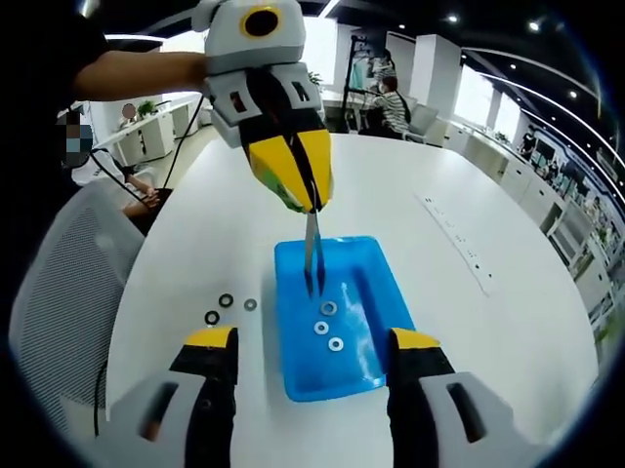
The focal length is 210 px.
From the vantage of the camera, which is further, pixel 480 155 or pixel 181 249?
pixel 480 155

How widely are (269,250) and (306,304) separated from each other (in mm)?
102

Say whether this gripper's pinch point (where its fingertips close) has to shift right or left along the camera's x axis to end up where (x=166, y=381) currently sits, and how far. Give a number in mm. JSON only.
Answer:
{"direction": "left", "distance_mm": 55}

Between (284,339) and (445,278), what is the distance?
0.837 feet

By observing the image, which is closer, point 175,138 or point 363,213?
point 363,213

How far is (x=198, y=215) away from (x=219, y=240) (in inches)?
3.48

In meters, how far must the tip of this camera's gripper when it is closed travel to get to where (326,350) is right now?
0.087

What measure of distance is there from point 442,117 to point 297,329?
4627 mm

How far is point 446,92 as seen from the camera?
2646 millimetres

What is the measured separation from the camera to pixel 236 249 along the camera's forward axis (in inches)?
11.42

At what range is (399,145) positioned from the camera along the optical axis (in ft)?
2.369

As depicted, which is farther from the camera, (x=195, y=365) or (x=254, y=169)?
(x=254, y=169)

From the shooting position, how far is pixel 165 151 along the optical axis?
2.419 m

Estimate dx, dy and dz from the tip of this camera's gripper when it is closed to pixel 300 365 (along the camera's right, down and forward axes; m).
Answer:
(-0.018, 0.066, 0.054)

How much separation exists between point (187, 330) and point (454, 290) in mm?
367

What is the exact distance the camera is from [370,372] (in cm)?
17.5

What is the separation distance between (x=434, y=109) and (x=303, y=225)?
2.182 metres

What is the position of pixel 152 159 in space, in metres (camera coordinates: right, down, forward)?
(-2.633, -1.295, 2.437)

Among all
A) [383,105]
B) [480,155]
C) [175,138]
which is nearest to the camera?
[383,105]

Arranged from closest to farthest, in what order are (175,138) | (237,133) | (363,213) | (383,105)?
(237,133) → (363,213) → (383,105) → (175,138)

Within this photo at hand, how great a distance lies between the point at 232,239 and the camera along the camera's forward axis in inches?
11.92

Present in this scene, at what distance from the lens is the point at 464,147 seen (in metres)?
2.108

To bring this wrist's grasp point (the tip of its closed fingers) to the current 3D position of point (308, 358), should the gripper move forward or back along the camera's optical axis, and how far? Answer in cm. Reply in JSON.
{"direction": "forward", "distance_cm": 6.0}

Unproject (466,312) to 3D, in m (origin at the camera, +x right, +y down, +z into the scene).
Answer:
(0.220, 0.107, 0.224)

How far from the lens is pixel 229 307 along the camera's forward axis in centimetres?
22.2

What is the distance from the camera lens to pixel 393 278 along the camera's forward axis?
0.204 meters

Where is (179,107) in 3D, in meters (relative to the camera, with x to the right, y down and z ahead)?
(-2.459, -2.393, 2.609)
